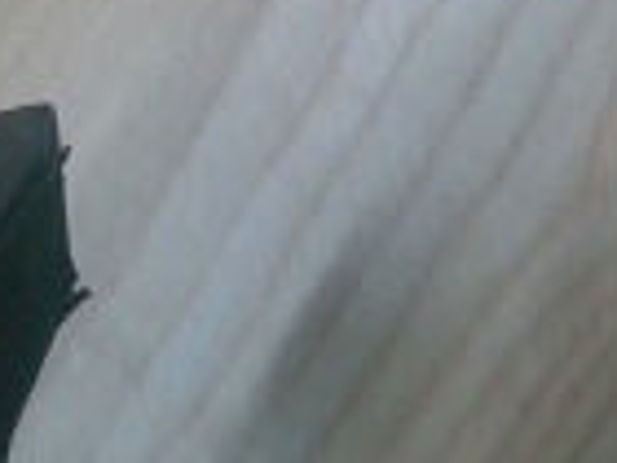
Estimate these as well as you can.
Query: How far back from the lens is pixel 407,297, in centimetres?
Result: 12.9 cm
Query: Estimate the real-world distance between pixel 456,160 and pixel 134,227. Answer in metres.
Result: 0.048 m
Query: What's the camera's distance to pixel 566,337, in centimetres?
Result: 12.2 cm
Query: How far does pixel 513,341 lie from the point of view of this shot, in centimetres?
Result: 12.4 cm
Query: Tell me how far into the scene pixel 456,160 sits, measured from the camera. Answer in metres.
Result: 0.130 m
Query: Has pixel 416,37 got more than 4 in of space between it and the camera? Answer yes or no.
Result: Yes
